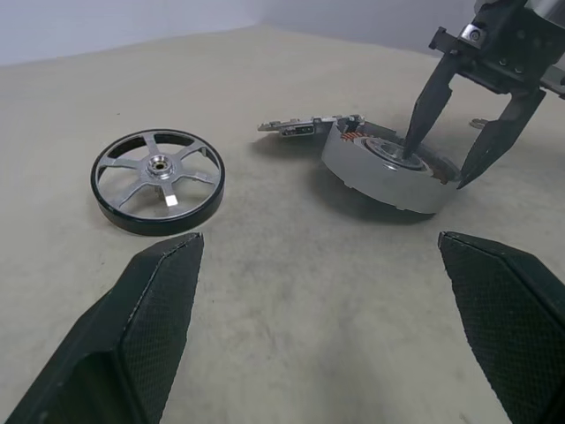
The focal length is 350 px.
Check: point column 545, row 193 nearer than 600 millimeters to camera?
Yep
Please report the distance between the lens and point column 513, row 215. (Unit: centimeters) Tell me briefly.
The camera sees point column 513, row 215 at a depth of 22.6 centimeters.
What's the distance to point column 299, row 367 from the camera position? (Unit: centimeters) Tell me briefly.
The depth of point column 299, row 367 is 14.6 centimeters.
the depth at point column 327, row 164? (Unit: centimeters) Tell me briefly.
From where the picture was taken, point column 327, row 164 is about 22.9 centimeters away.
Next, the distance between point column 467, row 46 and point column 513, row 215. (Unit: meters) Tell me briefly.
The estimated distance from point column 513, row 215 to point column 467, row 46 is 0.112 meters.
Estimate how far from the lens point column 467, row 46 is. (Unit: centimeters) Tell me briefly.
From the lens, point column 467, row 46 is about 19.5 centimeters away.
